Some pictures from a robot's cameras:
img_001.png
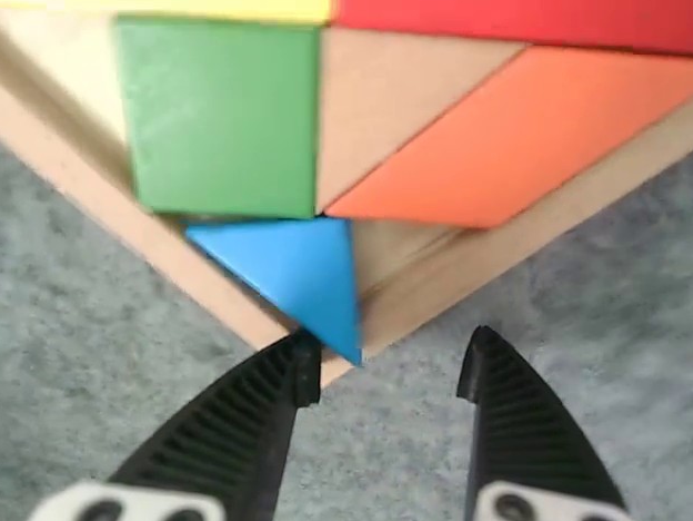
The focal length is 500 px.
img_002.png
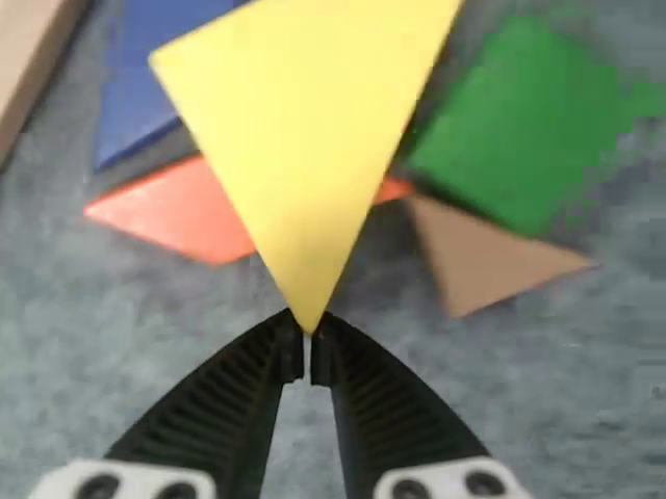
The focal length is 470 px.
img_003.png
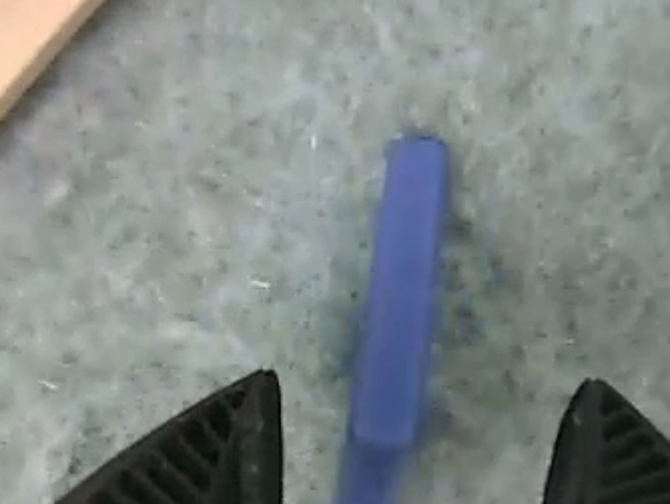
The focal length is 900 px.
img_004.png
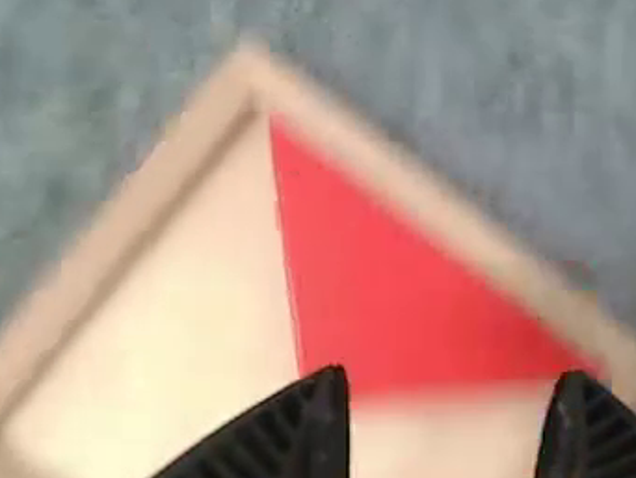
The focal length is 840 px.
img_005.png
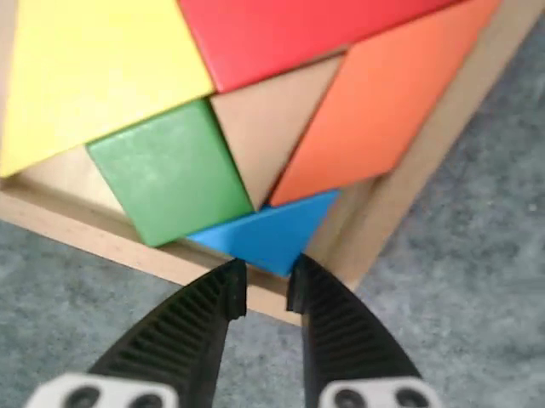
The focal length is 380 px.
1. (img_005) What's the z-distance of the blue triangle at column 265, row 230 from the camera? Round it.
12 centimeters.
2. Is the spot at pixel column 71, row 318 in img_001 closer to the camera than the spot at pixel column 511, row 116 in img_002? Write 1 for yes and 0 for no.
0
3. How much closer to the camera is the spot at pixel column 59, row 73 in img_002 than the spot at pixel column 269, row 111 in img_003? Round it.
3 centimeters.
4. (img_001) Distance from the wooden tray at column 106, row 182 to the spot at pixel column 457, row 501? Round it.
13 centimeters.
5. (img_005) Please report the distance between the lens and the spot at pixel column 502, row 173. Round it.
11 centimeters.
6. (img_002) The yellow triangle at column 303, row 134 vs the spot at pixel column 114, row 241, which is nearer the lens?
The yellow triangle at column 303, row 134.
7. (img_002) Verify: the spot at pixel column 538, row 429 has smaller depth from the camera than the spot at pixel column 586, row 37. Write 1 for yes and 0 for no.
0
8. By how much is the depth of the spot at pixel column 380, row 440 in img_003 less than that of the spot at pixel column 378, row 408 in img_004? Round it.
9 centimeters.
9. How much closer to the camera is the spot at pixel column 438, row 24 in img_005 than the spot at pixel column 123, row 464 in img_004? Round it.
11 centimeters.
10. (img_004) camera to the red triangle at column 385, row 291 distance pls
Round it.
19 centimeters.
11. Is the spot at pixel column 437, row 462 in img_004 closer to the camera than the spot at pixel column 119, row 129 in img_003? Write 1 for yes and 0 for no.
0
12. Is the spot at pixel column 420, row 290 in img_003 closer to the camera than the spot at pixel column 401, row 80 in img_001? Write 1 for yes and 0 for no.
0
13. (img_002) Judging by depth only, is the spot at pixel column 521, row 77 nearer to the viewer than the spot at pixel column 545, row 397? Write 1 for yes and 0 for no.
1
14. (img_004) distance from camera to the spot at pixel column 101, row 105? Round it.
20 centimeters.
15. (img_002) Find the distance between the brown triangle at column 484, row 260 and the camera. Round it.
11 centimeters.
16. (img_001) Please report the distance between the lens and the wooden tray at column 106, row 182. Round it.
11 centimeters.
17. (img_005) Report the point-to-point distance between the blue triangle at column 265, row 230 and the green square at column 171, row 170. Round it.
3 centimeters.
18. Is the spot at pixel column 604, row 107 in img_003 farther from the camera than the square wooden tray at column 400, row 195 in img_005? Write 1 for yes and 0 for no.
1
